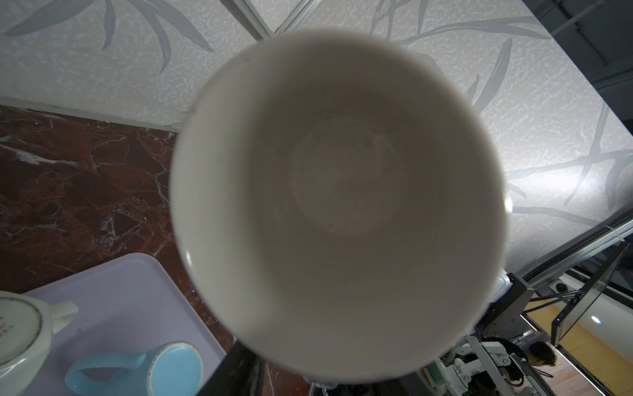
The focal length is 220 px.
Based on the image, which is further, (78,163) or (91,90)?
(91,90)

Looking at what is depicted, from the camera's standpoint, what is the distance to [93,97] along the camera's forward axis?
0.48 m

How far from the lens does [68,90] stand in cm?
43.7

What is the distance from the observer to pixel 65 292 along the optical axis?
0.901 feet

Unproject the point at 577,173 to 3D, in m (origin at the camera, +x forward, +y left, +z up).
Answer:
(0.621, -0.736, 0.063)

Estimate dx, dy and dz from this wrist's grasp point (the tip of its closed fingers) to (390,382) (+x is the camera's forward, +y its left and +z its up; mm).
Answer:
(-33, -21, 3)

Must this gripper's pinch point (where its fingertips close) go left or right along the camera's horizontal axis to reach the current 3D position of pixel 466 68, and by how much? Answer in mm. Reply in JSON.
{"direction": "right", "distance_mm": 439}

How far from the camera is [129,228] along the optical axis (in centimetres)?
38.8

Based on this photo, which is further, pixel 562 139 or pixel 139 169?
pixel 562 139

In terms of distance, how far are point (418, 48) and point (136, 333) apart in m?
0.88

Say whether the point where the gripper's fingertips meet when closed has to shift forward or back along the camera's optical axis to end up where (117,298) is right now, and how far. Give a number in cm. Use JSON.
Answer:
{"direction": "forward", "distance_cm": 21.7}

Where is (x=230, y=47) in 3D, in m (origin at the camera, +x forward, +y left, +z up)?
(0.638, 0.243, 0.402)

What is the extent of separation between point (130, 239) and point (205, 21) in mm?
484

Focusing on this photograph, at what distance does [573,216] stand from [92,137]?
3.979 feet

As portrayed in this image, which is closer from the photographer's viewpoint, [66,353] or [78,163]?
[66,353]

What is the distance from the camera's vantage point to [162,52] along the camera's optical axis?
1.677ft

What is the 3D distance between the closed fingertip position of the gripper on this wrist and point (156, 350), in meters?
0.23

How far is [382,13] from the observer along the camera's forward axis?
666mm

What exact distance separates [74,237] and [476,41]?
979 millimetres

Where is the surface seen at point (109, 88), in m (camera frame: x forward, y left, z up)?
(0.489, 0.455, 0.224)

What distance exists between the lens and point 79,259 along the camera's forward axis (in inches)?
12.17

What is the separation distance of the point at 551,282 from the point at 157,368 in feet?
3.12

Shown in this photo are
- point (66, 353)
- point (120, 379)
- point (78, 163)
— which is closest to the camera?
point (120, 379)

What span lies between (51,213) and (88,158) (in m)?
0.13

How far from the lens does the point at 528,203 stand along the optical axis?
0.66 meters

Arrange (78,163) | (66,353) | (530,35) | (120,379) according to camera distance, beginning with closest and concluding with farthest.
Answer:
(120,379), (66,353), (78,163), (530,35)

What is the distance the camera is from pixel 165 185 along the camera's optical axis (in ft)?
1.68
